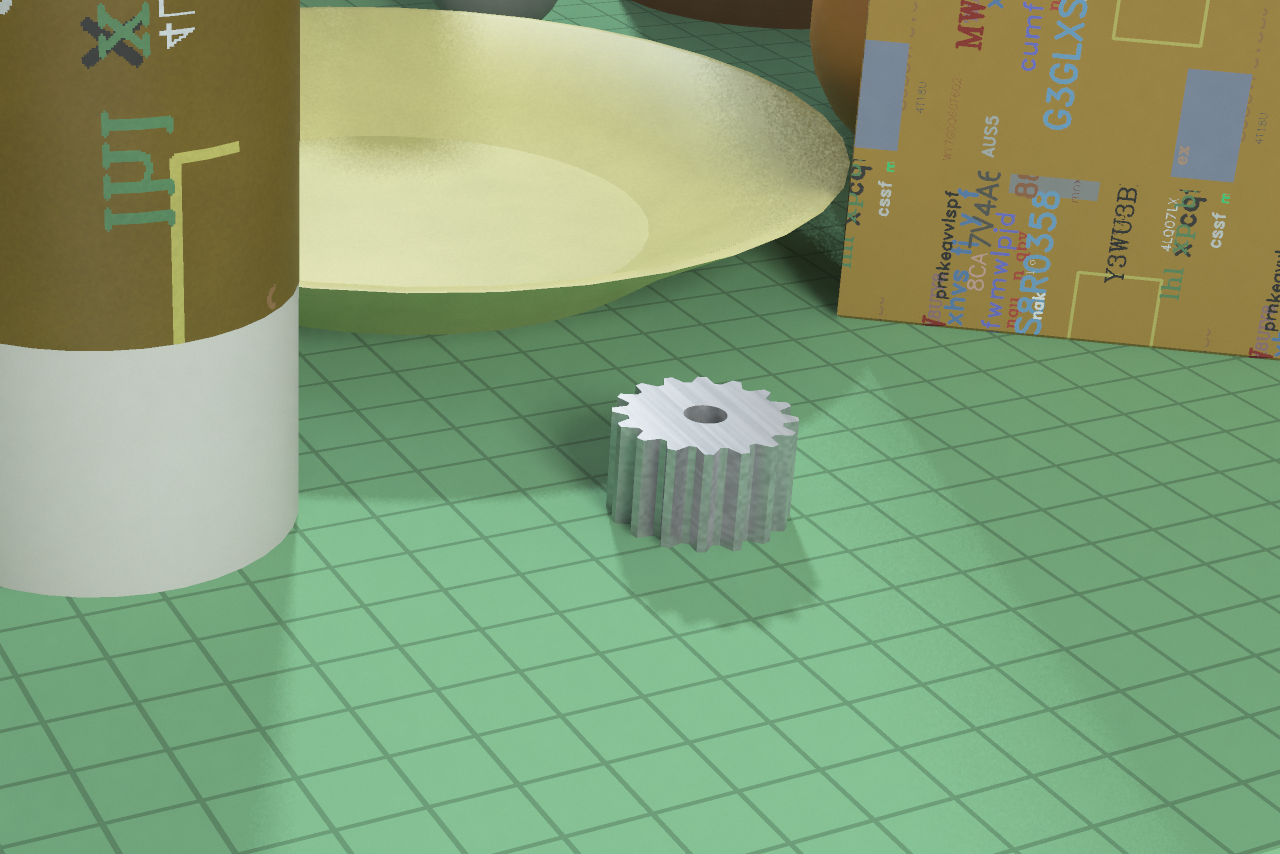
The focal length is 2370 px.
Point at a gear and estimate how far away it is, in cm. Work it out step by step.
Location: (701, 463)
Edges: (609, 455), (793, 473)
Size in pixels = √((793 - 609)² + (473 - 455)²) = 185 px
True size ≈ 3.0 cm
Distance = focal length · true size / size in pixels = 2370 · 3.0 / 185 = 38.4 cm
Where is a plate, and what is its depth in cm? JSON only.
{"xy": [530, 168], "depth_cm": 53.4}
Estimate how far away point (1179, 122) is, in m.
0.450
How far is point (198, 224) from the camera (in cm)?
33.6
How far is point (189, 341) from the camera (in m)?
0.342
